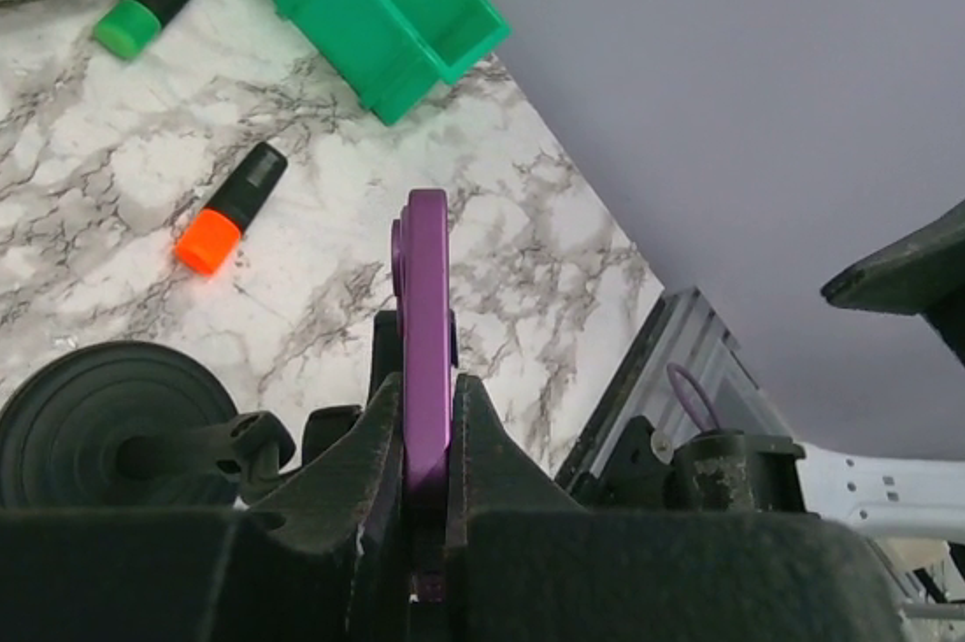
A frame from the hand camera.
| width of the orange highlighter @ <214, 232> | 2.5 centimeters |
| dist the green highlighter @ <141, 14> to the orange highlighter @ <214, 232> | 14.6 centimeters |
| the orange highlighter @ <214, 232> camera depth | 39.3 centimeters |
